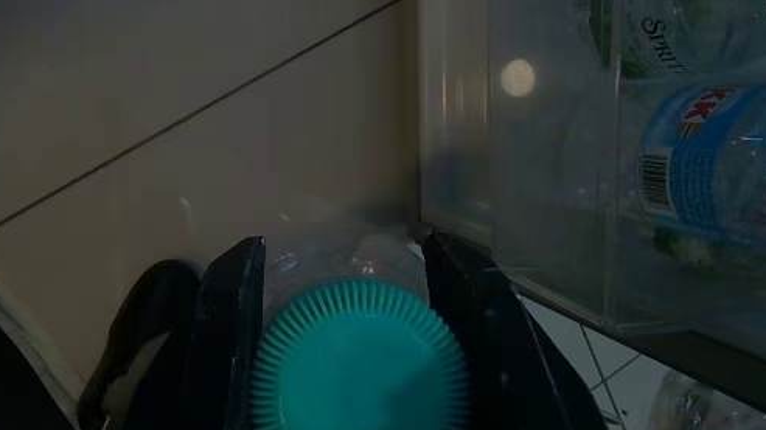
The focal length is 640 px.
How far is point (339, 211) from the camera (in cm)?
71.5
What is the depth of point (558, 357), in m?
0.080
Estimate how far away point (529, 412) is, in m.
0.071
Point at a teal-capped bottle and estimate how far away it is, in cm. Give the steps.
Location: (358, 391)
Edges: (254, 372), (470, 372)
Apparent size = 470 - 254 = 216 px
True size ≈ 2.7 cm
Distance from the camera = focal length · true size / apparent size = 640 · 2.7 / 216 = 8.0 cm
